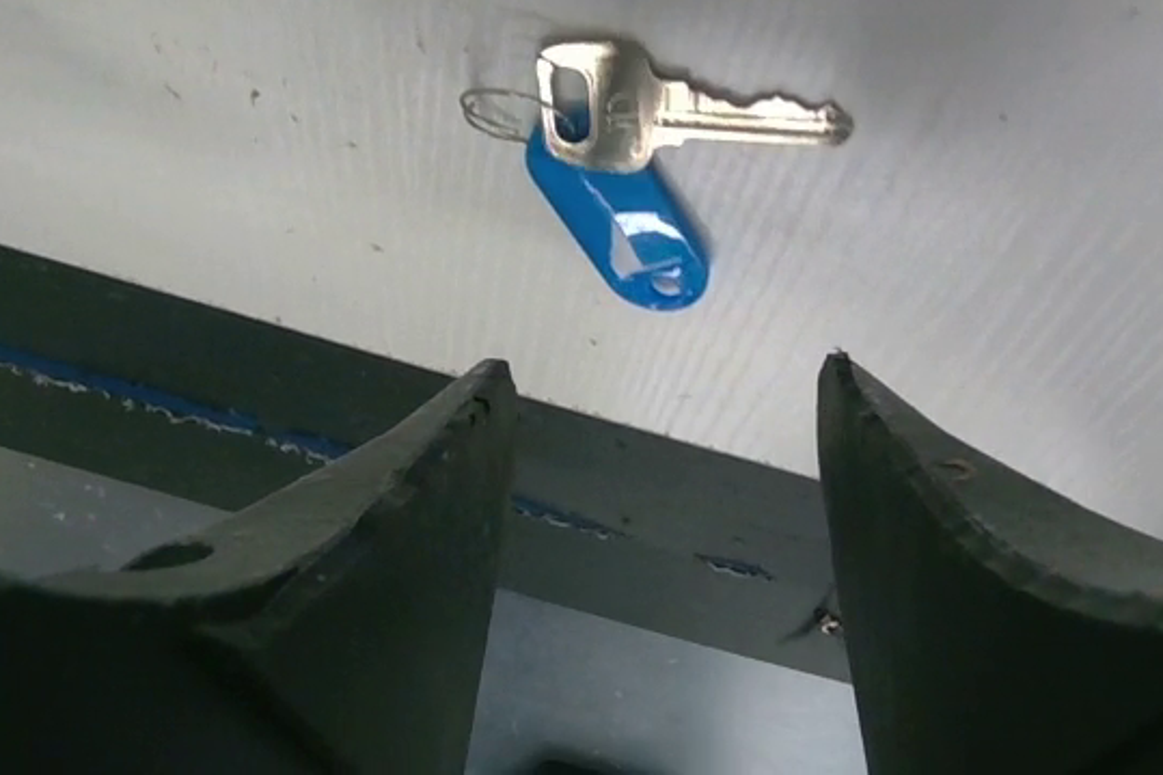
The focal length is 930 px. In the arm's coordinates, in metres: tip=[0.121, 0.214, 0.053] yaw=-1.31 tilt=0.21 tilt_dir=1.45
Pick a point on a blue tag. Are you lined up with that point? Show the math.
Blue tag: at (628, 225)
Spot straight below the gripper: (705, 213)
Offset right in the image ≈ -0.015 m
Offset up in the image ≈ -0.001 m
Image right, in the arm's axes = (cos(yaw), sin(yaw)) = (cos(-1.31), sin(-1.31)) = (0.258, -0.966)
Image up, in the arm's axes = (-sin(yaw), cos(yaw)) = (0.966, 0.258)
Move = offset right × image right + offset up × image up = -0.015 × (0.258, -0.966) + (-0.001) × (0.966, 0.258) = (-0.005, 0.014) m
New position = tip + move = (0.121, 0.214) + (-0.005, 0.014) = (0.116, 0.228) m
Length of the move = √((-0.005)² + 0.014²) = 0.015 m
Lined up (within 0.02 m)? 0.015 < 0.02, so yes
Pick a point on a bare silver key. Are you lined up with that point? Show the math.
Bare silver key: at (648, 111)
Spot straight below the gripper: (705, 213)
Offset right in the image ≈ -0.010 m
Offset up in the image ≈ 0.023 m
Image right, in the arm's axes = (cos(yaw), sin(yaw)) = (cos(-1.31), sin(-1.31)) = (0.258, -0.966)
Image up, in the arm's axes = (-sin(yaw), cos(yaw)) = (0.966, 0.258)
Move = offset right × image right + offset up × image up = -0.010 × (0.258, -0.966) + 0.023 × (0.966, 0.258) = (0.020, 0.016) m
New position = tip + move = (0.121, 0.214) + (0.020, 0.016) = (0.141, 0.230) m
Length of the move = √(0.020² + 0.016²) = 0.026 m
Lined up (within 0.02 m)? 0.026 ≥ 0.02, so no
